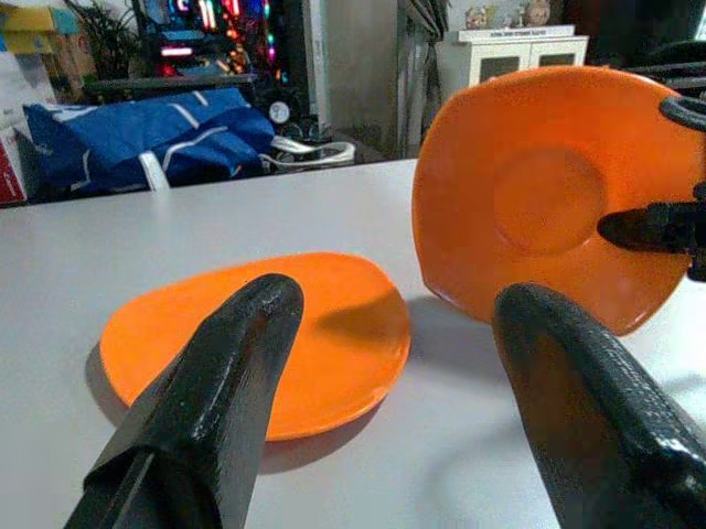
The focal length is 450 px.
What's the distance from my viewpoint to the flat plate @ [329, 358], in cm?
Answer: 31.2 centimeters
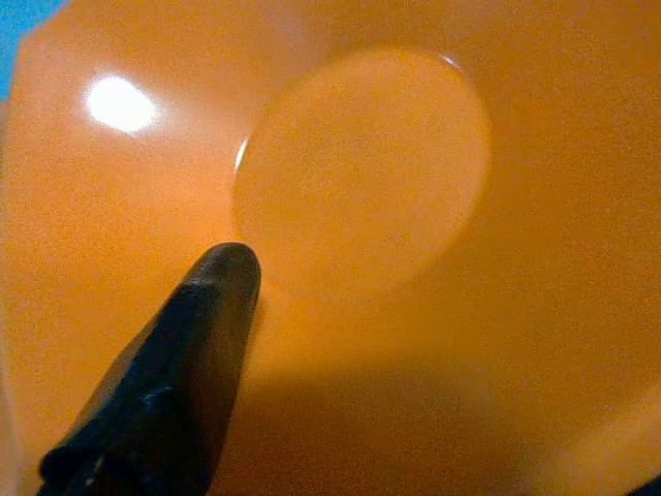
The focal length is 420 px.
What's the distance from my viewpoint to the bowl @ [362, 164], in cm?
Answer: 12.8 centimeters
